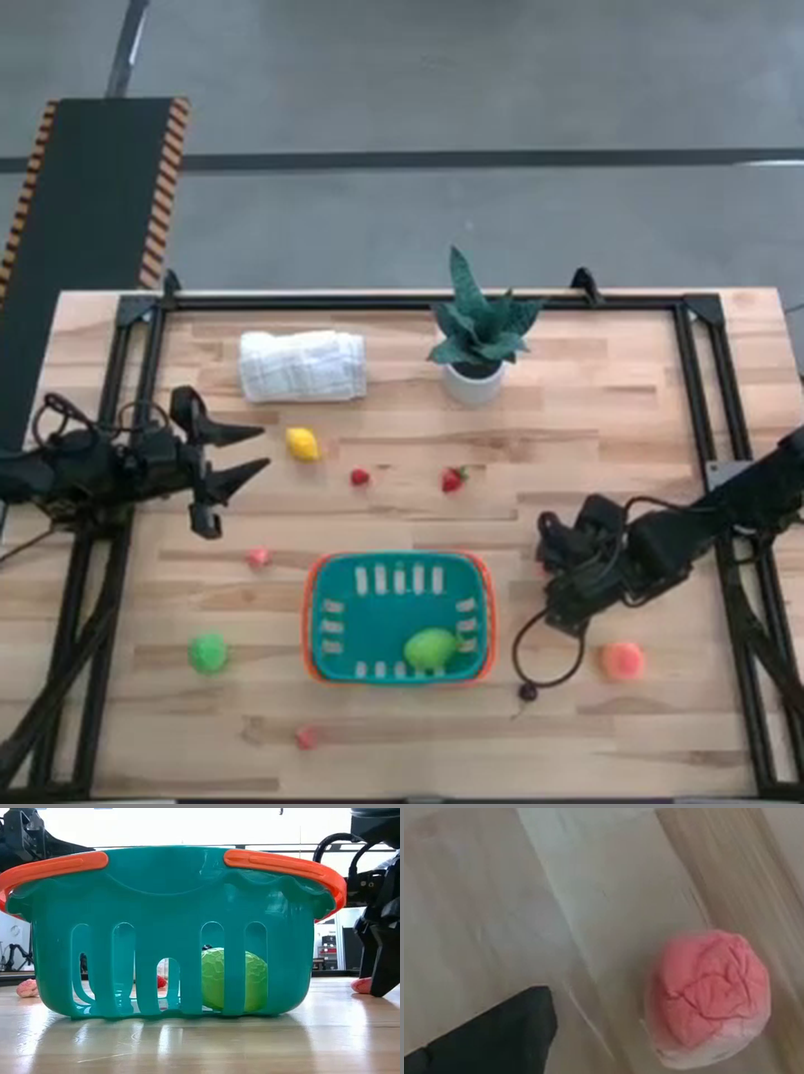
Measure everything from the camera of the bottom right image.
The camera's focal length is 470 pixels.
What distance is the crinkled orange-pink ball at column 708, row 998 from the camera at? -> 3.8 inches
Set the gripper width for the crinkled orange-pink ball at column 708, row 998: how wide is it? -> 1.1 inches
